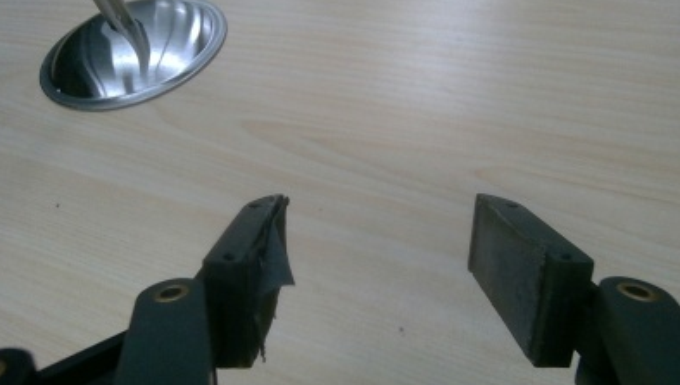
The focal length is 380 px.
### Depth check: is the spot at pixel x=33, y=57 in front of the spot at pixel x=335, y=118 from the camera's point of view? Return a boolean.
False

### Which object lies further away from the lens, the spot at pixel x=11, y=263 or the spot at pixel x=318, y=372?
The spot at pixel x=11, y=263.

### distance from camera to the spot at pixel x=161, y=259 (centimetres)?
About 19.8cm.

